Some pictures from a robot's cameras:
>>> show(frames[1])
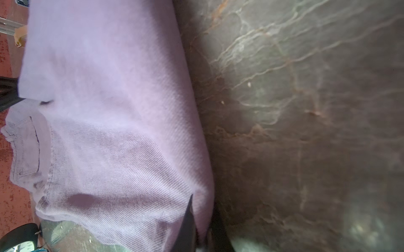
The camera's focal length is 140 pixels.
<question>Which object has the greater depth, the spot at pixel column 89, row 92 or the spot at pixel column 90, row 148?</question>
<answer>The spot at pixel column 90, row 148</answer>
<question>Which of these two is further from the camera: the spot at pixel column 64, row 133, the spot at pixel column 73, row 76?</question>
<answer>The spot at pixel column 64, row 133</answer>
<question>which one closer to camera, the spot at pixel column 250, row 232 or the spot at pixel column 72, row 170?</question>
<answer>The spot at pixel column 250, row 232</answer>
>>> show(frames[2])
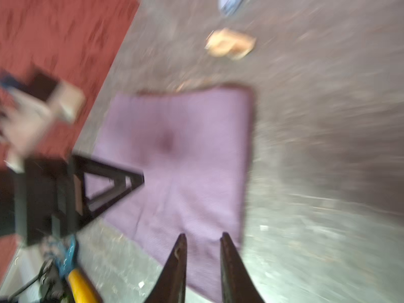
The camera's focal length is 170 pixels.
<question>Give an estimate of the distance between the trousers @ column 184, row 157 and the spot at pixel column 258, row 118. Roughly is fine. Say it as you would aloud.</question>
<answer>Thirteen centimetres</answer>
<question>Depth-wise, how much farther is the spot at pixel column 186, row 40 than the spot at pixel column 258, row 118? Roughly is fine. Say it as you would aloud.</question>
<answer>Twelve centimetres</answer>
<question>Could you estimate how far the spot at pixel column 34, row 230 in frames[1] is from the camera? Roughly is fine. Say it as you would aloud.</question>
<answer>Forty-two centimetres</answer>
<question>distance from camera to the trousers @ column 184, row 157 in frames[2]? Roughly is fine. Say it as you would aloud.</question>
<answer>Twenty-nine centimetres</answer>
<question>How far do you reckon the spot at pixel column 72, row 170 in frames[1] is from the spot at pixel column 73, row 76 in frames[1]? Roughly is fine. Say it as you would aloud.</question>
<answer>Eleven centimetres</answer>
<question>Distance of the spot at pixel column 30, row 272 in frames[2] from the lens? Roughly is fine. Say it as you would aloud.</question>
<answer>Forty-five centimetres</answer>
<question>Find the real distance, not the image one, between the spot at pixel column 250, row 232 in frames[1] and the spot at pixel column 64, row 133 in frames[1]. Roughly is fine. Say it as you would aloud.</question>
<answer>Twenty-one centimetres</answer>
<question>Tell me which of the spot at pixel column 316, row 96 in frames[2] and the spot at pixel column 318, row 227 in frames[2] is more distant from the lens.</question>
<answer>The spot at pixel column 316, row 96 in frames[2]</answer>
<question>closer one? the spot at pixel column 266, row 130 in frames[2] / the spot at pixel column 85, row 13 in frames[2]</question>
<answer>The spot at pixel column 266, row 130 in frames[2]</answer>
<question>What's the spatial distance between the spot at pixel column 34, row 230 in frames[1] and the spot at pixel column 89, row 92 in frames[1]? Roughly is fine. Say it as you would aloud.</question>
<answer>Sixty-one centimetres</answer>
